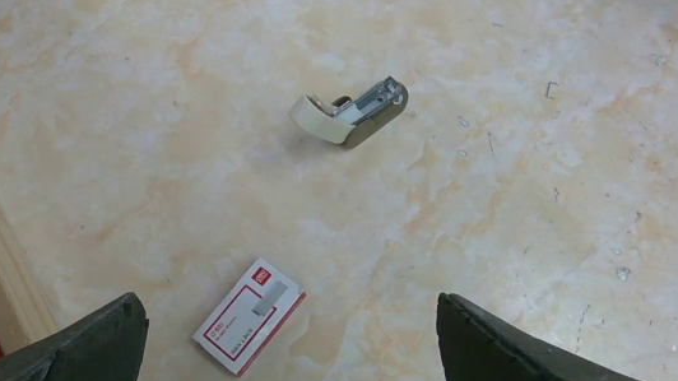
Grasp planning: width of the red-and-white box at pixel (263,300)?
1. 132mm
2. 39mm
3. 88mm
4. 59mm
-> 2
